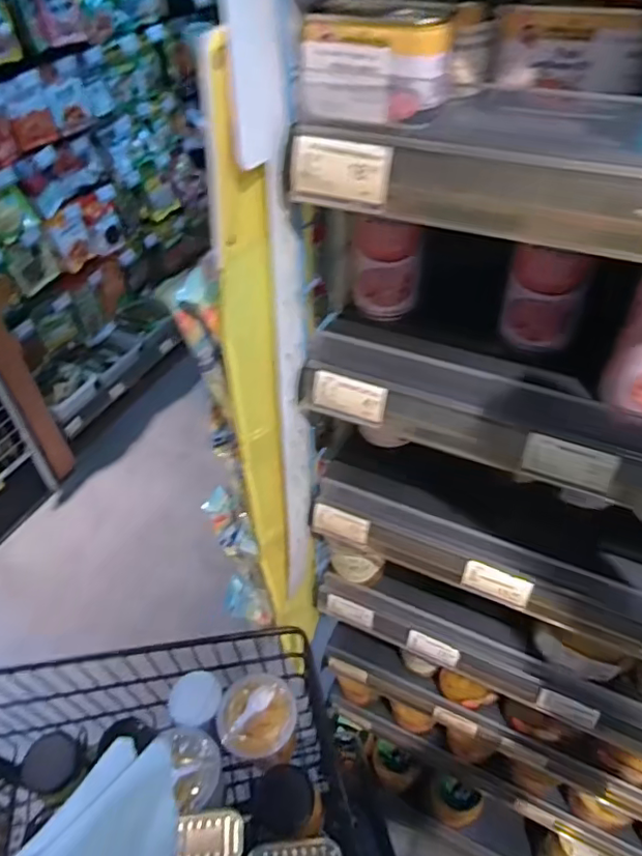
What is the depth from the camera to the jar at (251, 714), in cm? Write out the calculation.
Edges: (262, 674), (262, 767)
Real span across the view: about 11.8 cm
Apparent span = 767 - 674 = 93 px
Focal length: about 580 px
Depth = focal length * real span / apparent span = 580 * 11.8 / 93 = 73.6 cm
